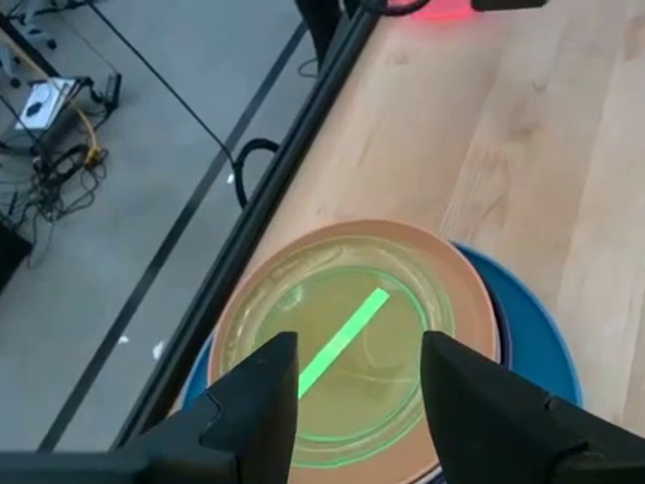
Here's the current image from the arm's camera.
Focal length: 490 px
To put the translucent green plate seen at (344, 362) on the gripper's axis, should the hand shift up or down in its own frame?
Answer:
down
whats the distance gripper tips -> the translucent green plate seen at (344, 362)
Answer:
8.2 inches
